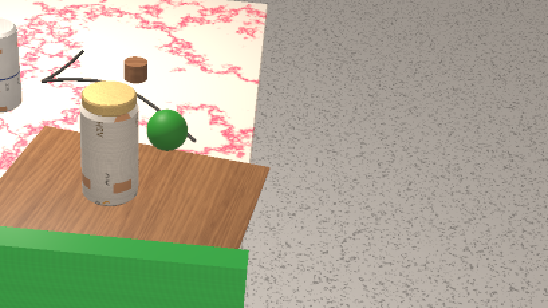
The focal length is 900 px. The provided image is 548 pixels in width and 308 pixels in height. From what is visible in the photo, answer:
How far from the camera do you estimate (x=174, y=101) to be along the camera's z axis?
4.482 ft

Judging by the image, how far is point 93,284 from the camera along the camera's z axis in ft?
1.900

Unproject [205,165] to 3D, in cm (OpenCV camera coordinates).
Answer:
(-9.3, 1.6, 122.0)

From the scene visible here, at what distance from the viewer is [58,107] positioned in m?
1.318

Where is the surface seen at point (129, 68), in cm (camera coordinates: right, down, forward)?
(-22.3, -13.1, 139.1)

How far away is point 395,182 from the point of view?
93.31 inches

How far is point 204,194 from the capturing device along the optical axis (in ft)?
3.807

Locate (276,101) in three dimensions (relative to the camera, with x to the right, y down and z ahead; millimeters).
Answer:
(7, -157, 2690)

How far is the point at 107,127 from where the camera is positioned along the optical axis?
3.455 feet

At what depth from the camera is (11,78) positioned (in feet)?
4.163

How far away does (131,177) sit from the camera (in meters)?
1.109

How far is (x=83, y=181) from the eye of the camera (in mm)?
1113
